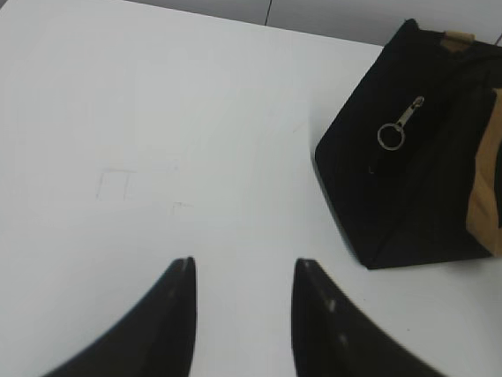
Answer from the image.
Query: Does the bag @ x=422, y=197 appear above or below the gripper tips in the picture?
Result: above
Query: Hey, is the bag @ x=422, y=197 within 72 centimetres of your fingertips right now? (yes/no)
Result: yes
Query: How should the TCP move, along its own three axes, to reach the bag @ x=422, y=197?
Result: right: 15.3 centimetres, down: 7.6 centimetres and forward: 24.2 centimetres
